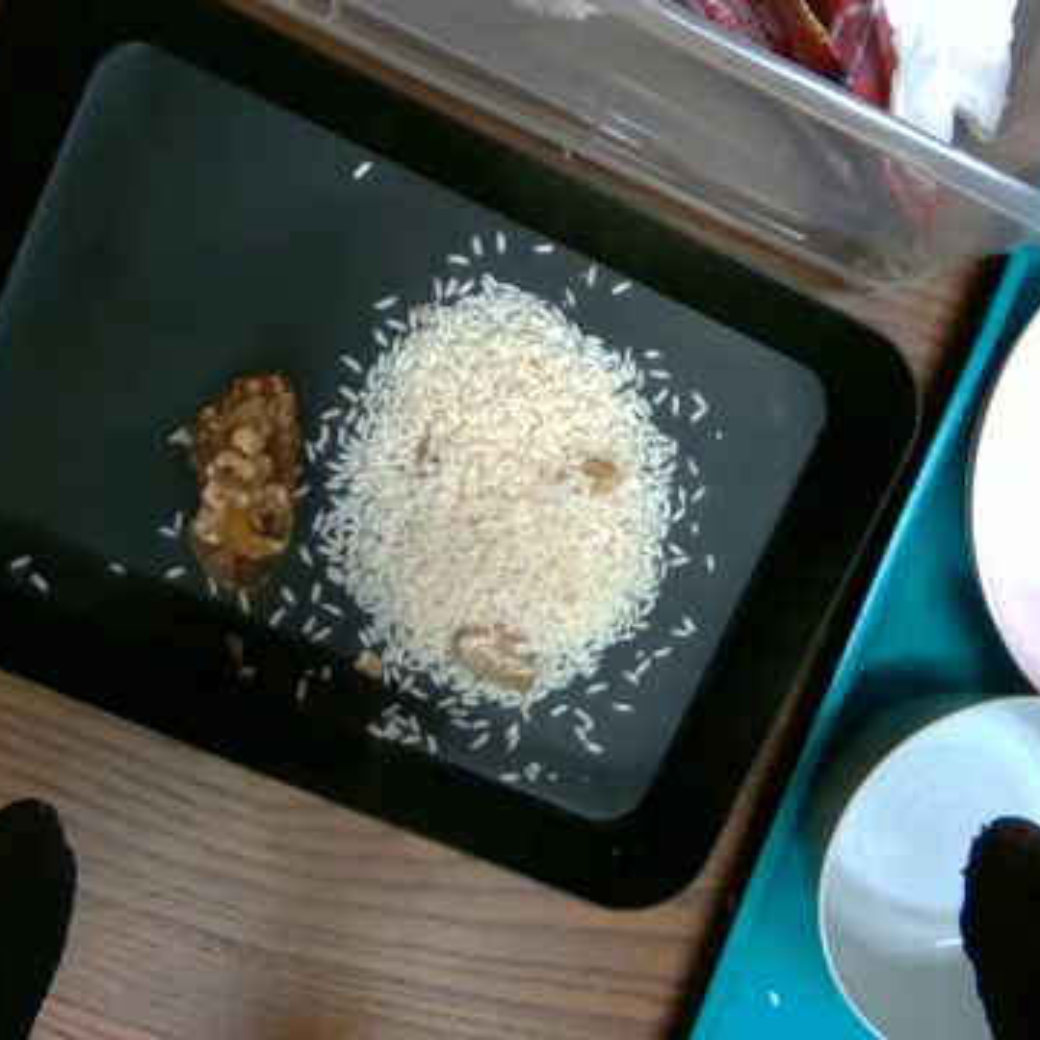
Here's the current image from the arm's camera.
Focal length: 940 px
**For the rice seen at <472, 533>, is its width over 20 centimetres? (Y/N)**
N

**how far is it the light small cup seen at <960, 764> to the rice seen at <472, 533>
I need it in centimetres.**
Just about 18.3 centimetres.

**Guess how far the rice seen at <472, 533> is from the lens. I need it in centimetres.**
29.4 centimetres or so.

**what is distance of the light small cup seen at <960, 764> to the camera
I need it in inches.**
About 12.4 inches.

